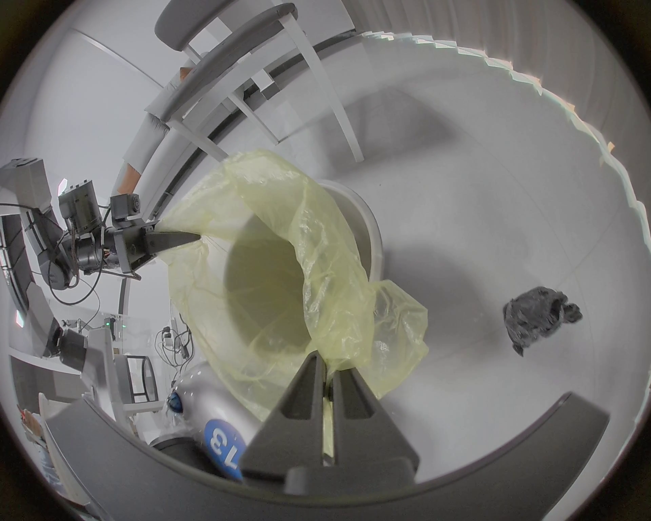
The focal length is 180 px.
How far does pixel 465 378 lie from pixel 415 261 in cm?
26.8

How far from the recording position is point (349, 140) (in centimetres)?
41.6

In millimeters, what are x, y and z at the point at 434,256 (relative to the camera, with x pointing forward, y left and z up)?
(337, -234, 9)

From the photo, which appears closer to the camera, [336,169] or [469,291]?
[469,291]

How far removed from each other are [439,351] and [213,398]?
41.2cm

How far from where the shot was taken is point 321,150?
1.903 ft

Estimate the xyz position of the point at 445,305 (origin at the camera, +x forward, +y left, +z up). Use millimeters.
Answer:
(305, -242, -89)

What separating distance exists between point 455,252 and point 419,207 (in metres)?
0.132

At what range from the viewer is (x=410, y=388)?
0.951 ft

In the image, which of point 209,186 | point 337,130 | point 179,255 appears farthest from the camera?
point 337,130

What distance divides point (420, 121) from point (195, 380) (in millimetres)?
882

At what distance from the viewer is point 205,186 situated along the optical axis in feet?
0.485

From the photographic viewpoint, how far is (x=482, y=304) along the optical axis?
269 millimetres

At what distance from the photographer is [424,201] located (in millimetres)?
374

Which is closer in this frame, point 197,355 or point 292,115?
point 197,355

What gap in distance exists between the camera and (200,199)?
0.502 feet

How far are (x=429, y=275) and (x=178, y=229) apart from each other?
429 mm

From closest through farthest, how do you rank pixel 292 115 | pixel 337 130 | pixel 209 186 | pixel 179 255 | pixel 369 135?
pixel 209 186, pixel 179 255, pixel 369 135, pixel 337 130, pixel 292 115

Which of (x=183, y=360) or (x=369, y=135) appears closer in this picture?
(x=369, y=135)

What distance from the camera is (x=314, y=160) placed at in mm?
578

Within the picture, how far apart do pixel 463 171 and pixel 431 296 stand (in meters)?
0.329

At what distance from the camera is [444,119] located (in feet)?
1.294

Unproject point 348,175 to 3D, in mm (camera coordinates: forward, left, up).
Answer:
(492, -71, 255)
